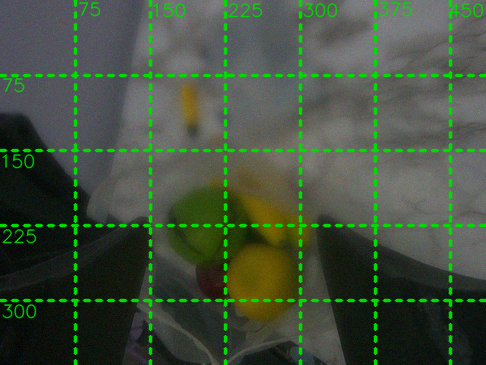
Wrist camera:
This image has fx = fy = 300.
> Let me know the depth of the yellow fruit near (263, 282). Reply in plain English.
267 mm from the camera.
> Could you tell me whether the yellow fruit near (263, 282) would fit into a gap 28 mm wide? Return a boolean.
false
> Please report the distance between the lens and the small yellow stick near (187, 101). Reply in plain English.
511 mm.
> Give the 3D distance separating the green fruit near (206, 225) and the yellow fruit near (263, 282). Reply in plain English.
Close to 72 mm.
